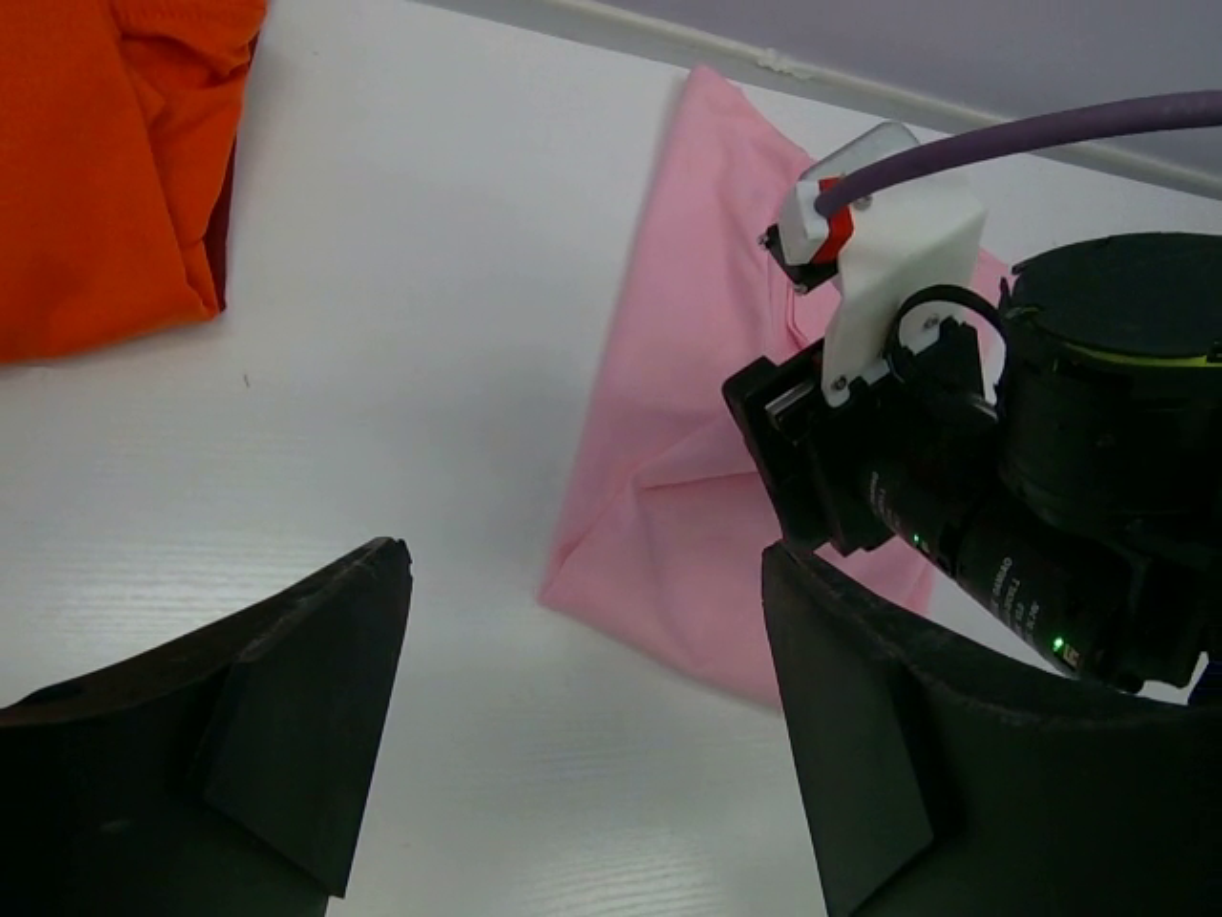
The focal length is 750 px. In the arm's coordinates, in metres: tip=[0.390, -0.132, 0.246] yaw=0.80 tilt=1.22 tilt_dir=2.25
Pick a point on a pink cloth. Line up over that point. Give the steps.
Pink cloth: at (669, 524)
Where the gripper would land: (447, 640)
Gap right in the picture ≈ 0.112 m
Gap up in the picture ≈ 0.064 m
Picture right, in the arm's axes = (cos(yaw), sin(yaw)) = (cos(0.80), sin(0.80)) = (0.697, 0.717)
Picture up, in the arm's axes = (-sin(yaw), cos(yaw)) = (-0.717, 0.697)
Move = gap right × picture right + gap up × picture up = 0.112 × (0.697, 0.717) + 0.064 × (-0.717, 0.697) = (0.032, 0.125) m
Target = tip + move = (0.390, -0.132) + (0.032, 0.125) = (0.422, -0.007) m
Distance to move = √(0.032² + 0.125²) = 0.129 m
Lined up before the move (within 0.02 m)? 0.129 ≥ 0.02, so no
